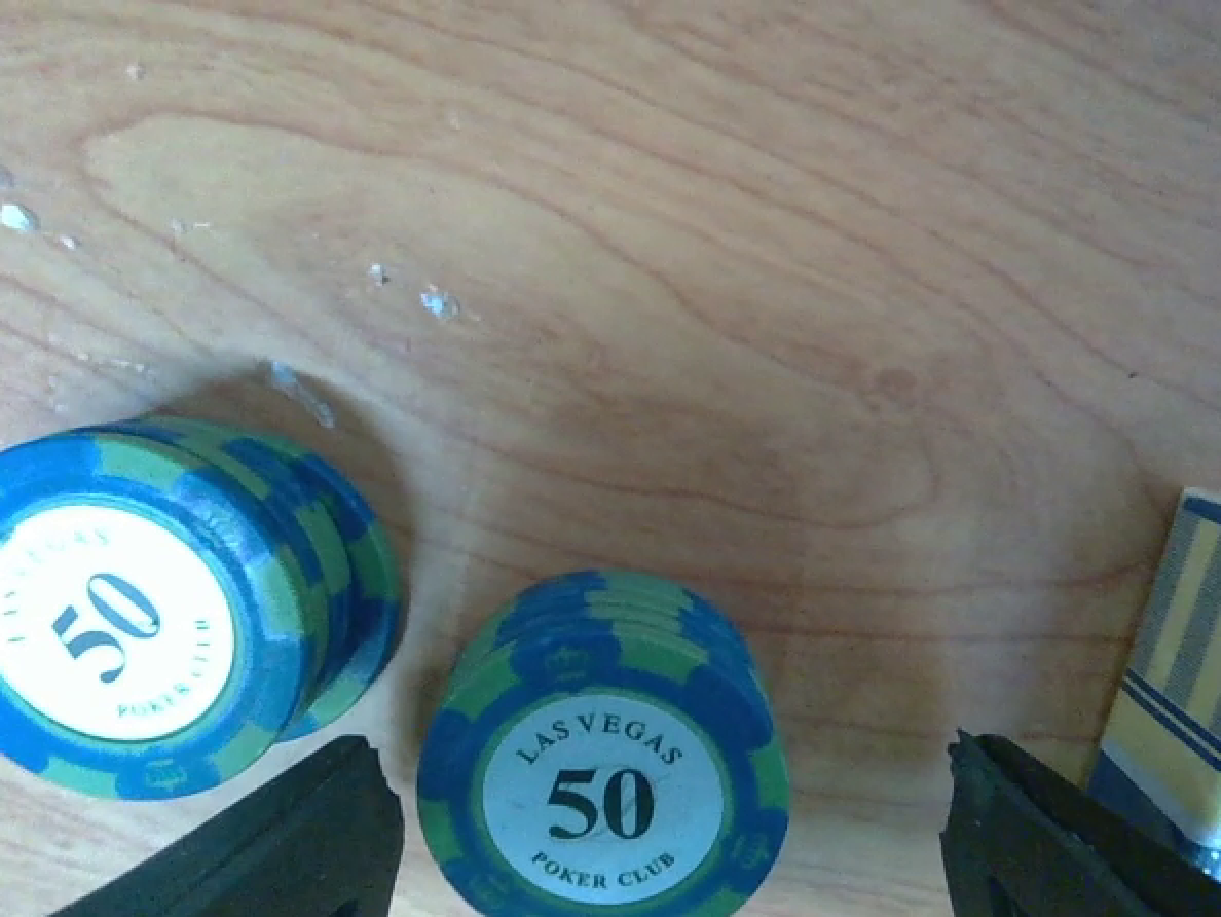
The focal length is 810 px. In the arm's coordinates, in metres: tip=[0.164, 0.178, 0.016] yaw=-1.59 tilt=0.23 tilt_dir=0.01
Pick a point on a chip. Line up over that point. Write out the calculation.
Chip: pixel (605, 790)
Spot straight below the gripper: (667, 777)
Offset right in the picture ≈ -0.006 m
Offset up in the picture ≈ 0.004 m
Picture right, in the arm's axes = (cos(yaw), sin(yaw)) = (cos(-1.59), sin(-1.59)) = (-0.019, -1.000)
Picture up, in the arm's axes = (-sin(yaw), cos(yaw)) = (1.000, -0.019)
Move = offset right · picture right + offset up · picture up = -0.006 · (-0.019, -1.000) + 0.004 · (1.000, -0.019) = (0.004, 0.006) m
Goal = tip + move = (0.164, 0.178) + (0.004, 0.006) = (0.168, 0.184) m
Length of the move = √(0.004² + 0.006²) = 0.007 m
Lined up before the move (within 0.02 m)? 0.007 < 0.02, so yes
